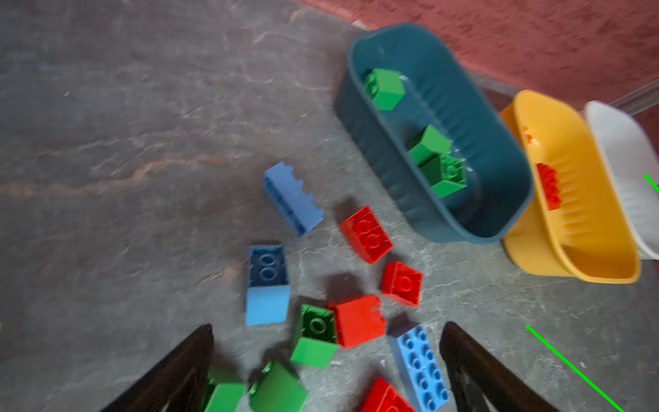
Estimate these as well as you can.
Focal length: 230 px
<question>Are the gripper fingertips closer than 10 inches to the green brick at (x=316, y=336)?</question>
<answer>yes</answer>
